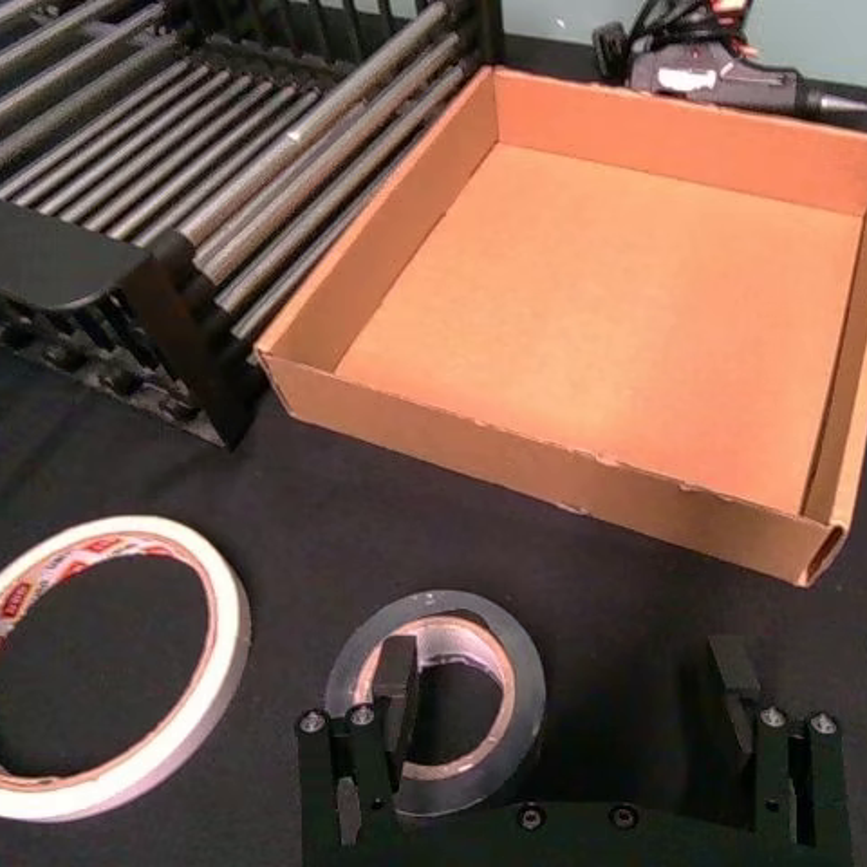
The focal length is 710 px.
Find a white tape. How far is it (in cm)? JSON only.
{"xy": [210, 598], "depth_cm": 22.3}
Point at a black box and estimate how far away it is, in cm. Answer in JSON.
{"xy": [27, 253], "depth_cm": 20.6}
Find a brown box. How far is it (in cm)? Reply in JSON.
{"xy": [551, 474], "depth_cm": 23.4}
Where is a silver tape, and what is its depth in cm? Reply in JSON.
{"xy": [499, 652], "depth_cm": 20.6}
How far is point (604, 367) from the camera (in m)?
0.284
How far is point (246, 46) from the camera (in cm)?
41.5
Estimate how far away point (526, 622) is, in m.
0.225
